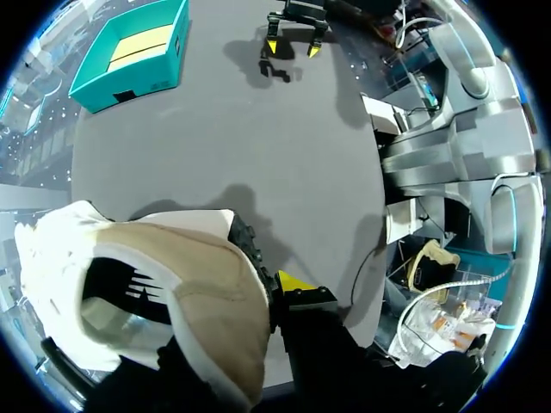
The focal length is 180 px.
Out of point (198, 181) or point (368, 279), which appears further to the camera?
point (368, 279)

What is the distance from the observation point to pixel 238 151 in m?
0.413

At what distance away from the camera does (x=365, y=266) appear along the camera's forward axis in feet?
1.666

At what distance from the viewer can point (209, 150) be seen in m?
0.395

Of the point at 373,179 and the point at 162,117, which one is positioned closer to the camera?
the point at 162,117

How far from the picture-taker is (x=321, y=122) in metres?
0.469

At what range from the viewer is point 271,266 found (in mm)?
432

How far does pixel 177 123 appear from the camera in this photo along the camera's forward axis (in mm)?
373

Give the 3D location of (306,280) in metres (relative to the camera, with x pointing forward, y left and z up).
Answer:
(0.456, -0.101, -0.202)

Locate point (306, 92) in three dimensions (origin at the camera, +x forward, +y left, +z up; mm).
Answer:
(459, -112, 338)

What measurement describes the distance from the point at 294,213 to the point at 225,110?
0.312 m

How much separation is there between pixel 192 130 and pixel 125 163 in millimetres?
194

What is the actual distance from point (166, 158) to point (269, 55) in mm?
440

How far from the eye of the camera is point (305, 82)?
0.459m

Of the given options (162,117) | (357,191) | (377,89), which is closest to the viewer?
(162,117)

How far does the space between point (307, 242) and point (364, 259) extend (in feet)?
0.735

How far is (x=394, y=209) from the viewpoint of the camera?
0.828 m

